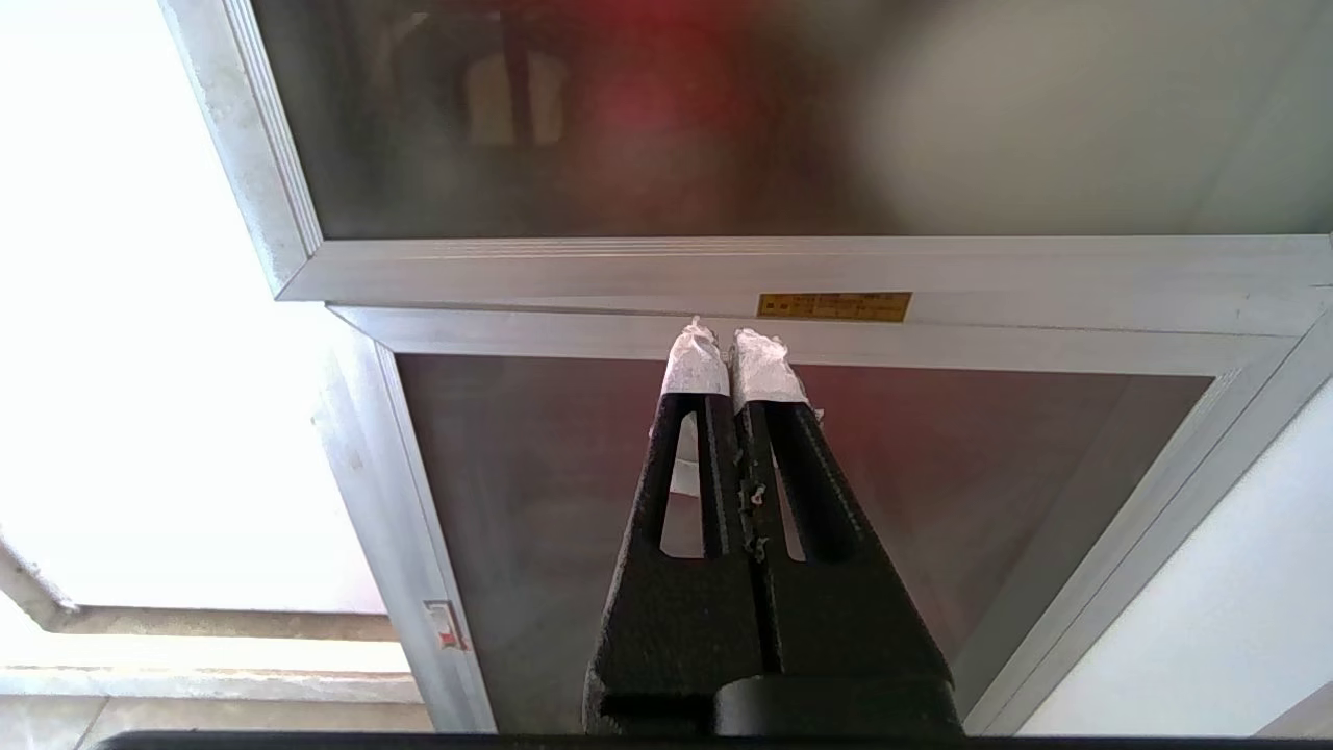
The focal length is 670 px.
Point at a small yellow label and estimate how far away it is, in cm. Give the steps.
Pixel: (833, 306)
Endpoints: (757, 307), (907, 307)
Size in the image = 907 − 757 = 150 px
True size ≈ 8.7 cm
Depth = focal length × true size ÷ size in the image = 670 × 8.7 ÷ 150 = 38.9 cm
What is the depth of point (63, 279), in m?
0.626
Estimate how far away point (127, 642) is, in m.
0.994
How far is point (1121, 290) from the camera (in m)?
0.380
